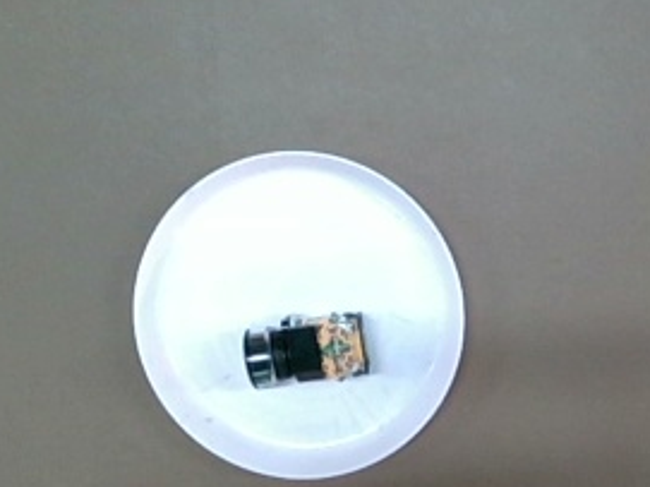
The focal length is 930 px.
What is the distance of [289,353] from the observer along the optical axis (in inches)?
20.29

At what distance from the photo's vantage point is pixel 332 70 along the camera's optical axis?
20.93 inches

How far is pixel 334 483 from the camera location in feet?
1.788

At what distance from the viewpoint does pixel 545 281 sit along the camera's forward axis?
0.523m

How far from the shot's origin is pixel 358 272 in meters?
0.535

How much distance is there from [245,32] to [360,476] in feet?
0.853

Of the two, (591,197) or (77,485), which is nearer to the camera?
(591,197)

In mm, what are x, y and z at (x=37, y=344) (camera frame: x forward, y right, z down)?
(563, -167, 60)

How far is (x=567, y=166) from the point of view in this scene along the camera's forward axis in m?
0.517

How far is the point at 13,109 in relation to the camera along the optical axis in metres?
0.555

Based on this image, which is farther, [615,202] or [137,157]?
[137,157]

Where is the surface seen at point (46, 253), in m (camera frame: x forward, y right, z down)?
(0.558, -0.158, 0.007)

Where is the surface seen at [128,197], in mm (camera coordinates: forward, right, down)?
(551, -110, -24)

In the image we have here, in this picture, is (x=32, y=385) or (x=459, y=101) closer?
(x=459, y=101)

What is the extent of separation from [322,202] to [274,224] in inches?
1.18

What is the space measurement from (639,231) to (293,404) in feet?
0.730

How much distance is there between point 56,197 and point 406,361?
21.9 centimetres

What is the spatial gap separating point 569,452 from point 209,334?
0.726 feet

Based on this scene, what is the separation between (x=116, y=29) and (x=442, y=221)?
20.8cm

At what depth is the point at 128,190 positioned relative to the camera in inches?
21.67

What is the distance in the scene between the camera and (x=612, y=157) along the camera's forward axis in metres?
0.514
